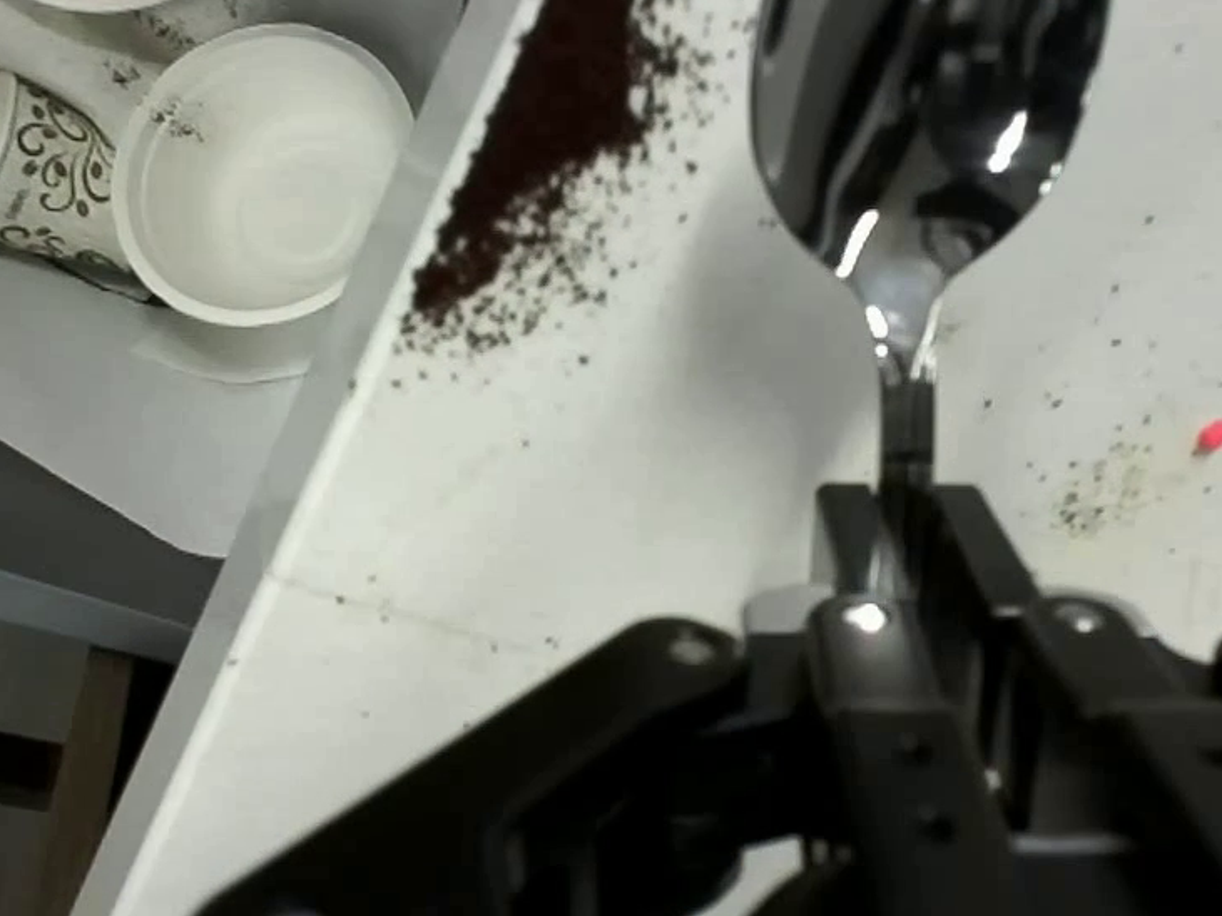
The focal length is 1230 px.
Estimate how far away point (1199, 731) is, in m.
0.101
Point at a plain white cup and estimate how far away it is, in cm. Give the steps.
Pixel: (266, 131)
Edges: (187, 313), (312, 28)
Apparent span = √((312 - 187)² + (313 - 28)²) = 311 px
Physical span ≈ 15.6 cm
Depth = focal length × physical span / apparent span = 1230 × 15.6 / 311 = 61.7 cm
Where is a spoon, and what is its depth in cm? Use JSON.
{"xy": [935, 5], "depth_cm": 14.2}
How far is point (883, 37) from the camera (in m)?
0.144
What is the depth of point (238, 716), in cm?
19.8
